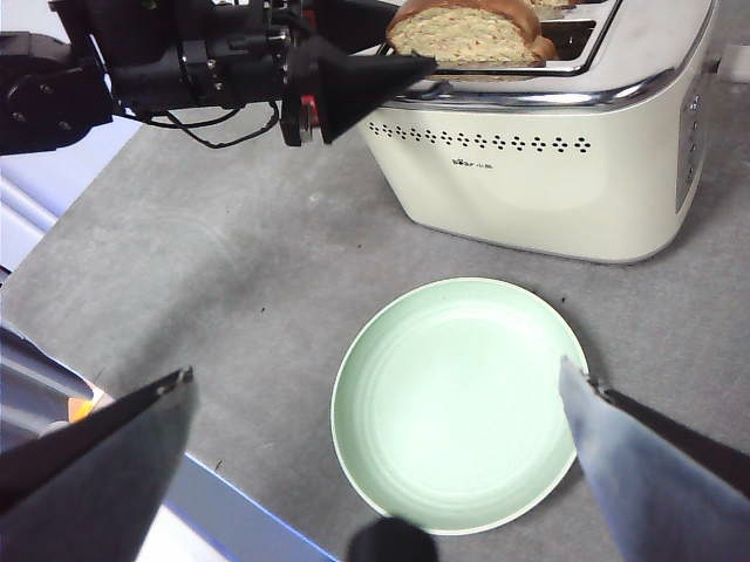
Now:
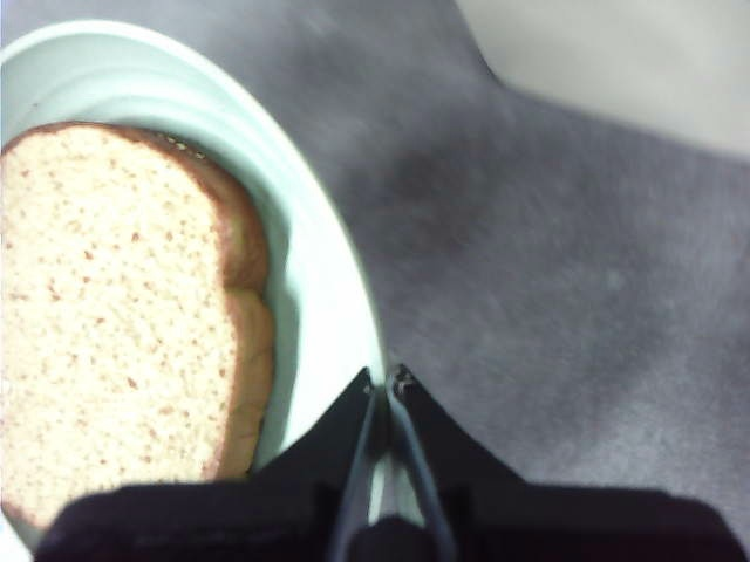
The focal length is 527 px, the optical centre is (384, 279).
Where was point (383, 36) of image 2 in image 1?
[351, 203]
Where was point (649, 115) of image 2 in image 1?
[479, 232]
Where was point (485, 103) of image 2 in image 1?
[406, 234]
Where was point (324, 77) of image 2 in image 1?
[315, 224]
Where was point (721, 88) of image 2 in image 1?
[497, 213]
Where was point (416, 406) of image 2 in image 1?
on the gripper
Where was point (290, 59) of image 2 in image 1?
[294, 214]
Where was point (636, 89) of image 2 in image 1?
[468, 218]
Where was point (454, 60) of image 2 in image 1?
[390, 214]
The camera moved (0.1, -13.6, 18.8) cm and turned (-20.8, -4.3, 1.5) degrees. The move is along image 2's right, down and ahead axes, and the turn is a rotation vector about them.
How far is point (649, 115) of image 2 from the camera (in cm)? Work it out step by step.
In image 1: (479, 232)
Lens distortion: small
Corrected for the turn = (479, 232) rotated by (20.8, 4.3, -1.5) degrees = (530, 17)
Disparity in x = 530 − 649 = -119 px
Pixels from centre = 530 − 384 = 146 px
Depth = (focal length × move right − pixels from centre × move ahead) ÷ disparity = (527 × 0.1 − 146 × 18.8) ÷ (-119) = (52.7 − 2744.8) ÷ (-119) = -2692.1 ÷ (-119) = 22.6 cm
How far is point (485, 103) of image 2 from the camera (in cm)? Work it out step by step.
In image 1: (406, 234)
Lens distortion: small
Corrected for the turn = (406, 234) rotated by (20.8, 4.3, -1.5) degrees = (447, 23)
Disparity in y = 23 − 103 = -80 px
Pixels from centre = 23 − 279 = -256 px
Depth = (focal length × move down − pixels from centre × move ahead) ÷ disparity = (527 × (-13.6) − (-256) × 18.8) ÷ (-80) = (-7167.2 − (-4812.8)) ÷ (-80) = -2354.4 ÷ (-80) = 29.4 cm
